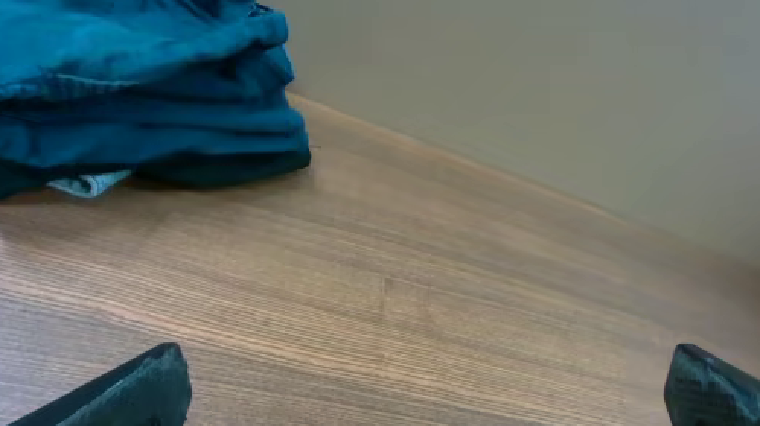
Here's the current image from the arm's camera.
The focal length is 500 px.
the cloth at (x=118, y=66) lateral offset from the gripper axis: left by 0.181 m
the cloth at (x=118, y=66) offset from the gripper tips along pointing direction: 0.216 m
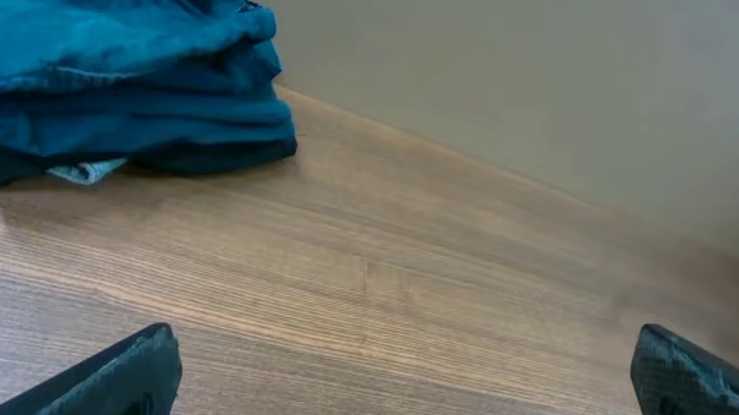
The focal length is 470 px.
the cloth at (x=114, y=64) lateral offset from the gripper axis: left by 0.179 m
the cloth at (x=114, y=64) offset from the gripper tips along pointing direction: 0.215 m
